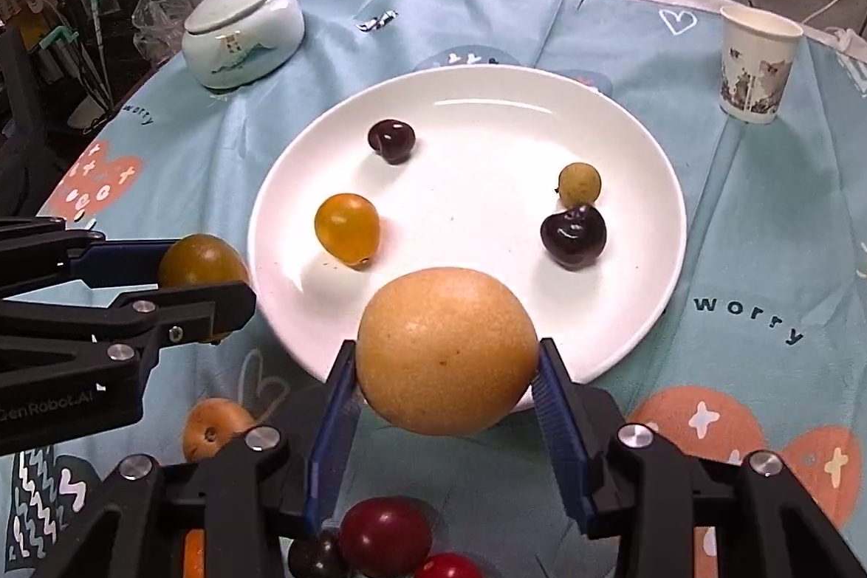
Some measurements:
i wonder if the large tan round fruit at column 447, row 355 is wider than 7 centimetres
No.

The dark fruit at column 574, row 235 less wide than 6 centimetres?
Yes.

Which is farther out, the dark fruit at column 574, row 235 or the large tan round fruit at column 447, row 355?
dark fruit

